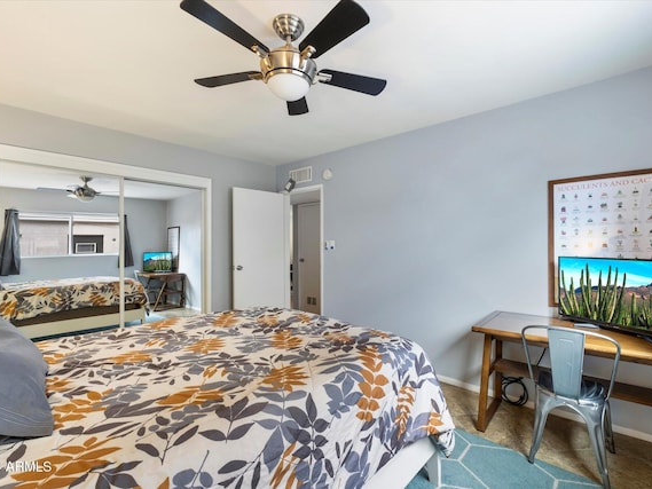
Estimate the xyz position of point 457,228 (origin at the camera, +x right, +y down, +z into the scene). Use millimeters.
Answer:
(1183, -144, 2714)

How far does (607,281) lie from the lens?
1.95 metres

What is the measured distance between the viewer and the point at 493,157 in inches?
99.8

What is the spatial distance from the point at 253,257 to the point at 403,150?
2237 mm

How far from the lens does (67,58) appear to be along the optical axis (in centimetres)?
192

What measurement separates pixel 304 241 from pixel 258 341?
12.0 feet

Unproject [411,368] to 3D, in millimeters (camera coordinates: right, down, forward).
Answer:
(425, 608, 1499)

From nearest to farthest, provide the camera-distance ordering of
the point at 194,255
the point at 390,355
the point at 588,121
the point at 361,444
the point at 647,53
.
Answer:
the point at 361,444 → the point at 390,355 → the point at 647,53 → the point at 588,121 → the point at 194,255

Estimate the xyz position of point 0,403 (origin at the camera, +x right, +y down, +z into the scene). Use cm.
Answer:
(-87, 43, 85)

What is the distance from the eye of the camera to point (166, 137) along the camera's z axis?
3.28 meters

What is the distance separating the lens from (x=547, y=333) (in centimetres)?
179

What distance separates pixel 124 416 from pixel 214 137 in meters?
2.90

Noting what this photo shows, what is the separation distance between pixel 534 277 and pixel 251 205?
3.13 m

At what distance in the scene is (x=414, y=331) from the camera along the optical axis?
3000mm

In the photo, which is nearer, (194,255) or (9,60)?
(9,60)

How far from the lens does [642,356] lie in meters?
1.52

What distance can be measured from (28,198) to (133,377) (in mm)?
2557

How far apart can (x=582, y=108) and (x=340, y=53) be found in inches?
70.3

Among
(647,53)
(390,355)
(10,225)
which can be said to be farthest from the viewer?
(10,225)

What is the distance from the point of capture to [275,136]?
10.6ft

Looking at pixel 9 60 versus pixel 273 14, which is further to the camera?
pixel 9 60

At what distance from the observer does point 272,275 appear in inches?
165

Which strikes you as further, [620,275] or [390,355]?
[620,275]
